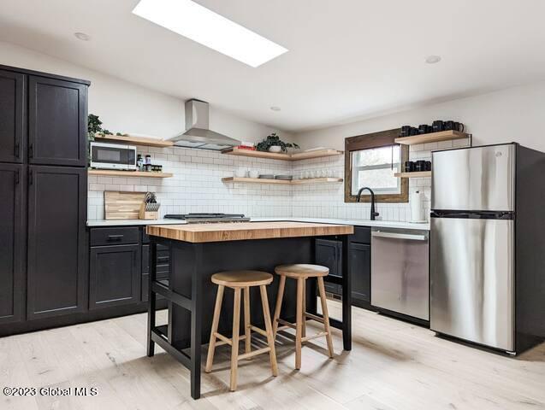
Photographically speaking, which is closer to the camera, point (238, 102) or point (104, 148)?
point (104, 148)

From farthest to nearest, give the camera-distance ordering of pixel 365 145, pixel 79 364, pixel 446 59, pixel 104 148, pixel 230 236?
pixel 365 145, pixel 104 148, pixel 446 59, pixel 79 364, pixel 230 236

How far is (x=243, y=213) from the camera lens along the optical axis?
17.6 feet

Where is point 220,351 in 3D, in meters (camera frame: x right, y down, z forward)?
(-0.38, 1.08, 2.72)

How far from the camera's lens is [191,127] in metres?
4.70

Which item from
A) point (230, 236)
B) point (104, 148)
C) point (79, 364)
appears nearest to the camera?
point (230, 236)

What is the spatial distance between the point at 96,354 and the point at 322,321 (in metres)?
1.66

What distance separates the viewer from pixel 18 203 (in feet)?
10.2

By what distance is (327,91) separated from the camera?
416 centimetres

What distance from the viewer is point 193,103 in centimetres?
474

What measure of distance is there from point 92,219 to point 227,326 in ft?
7.34

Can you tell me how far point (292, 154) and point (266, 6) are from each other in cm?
299

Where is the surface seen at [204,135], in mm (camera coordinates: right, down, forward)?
(-829, -845, 4488)

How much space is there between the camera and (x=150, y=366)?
8.13 feet

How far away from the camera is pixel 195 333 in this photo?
2.05 m

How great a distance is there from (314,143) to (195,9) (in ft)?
9.39

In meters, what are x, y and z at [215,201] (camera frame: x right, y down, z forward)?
(-0.79, -0.05, 5.09)

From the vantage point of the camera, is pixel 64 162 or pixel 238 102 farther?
pixel 238 102

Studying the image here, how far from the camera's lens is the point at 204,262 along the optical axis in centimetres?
259

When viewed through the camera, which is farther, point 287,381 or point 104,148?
point 104,148

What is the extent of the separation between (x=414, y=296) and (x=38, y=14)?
4096mm

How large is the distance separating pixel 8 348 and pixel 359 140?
4.22m

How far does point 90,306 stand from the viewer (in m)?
3.43
